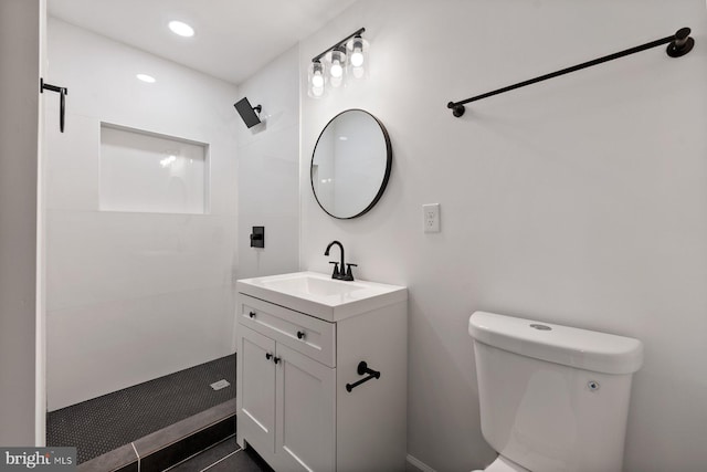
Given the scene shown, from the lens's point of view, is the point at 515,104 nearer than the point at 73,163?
Yes

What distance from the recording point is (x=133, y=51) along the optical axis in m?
2.08

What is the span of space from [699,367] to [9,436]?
1452mm

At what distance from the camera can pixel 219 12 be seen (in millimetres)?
1745

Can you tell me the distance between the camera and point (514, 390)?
93cm

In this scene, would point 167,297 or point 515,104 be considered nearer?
point 515,104

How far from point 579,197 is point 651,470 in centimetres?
83

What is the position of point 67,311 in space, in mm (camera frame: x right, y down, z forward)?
(-1730, 455, 1828)

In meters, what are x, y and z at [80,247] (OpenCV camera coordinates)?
(-1.70, 0.07, 1.87)

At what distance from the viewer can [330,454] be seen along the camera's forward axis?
3.61ft

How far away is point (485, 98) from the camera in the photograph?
1184 mm

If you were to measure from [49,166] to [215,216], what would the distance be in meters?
1.00

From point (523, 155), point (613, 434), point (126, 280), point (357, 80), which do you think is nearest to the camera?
point (613, 434)

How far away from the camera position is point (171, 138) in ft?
7.57

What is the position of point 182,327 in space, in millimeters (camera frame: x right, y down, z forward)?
(-1309, 703, 2314)

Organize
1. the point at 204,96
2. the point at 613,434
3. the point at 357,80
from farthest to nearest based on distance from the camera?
the point at 204,96 → the point at 357,80 → the point at 613,434

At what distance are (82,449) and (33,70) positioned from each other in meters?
1.81

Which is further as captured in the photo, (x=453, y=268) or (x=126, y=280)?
(x=126, y=280)

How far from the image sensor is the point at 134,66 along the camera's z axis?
208 centimetres

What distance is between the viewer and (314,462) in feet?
3.82

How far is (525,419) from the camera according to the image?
91 cm

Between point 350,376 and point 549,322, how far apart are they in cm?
73

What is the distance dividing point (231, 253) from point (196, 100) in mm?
1260
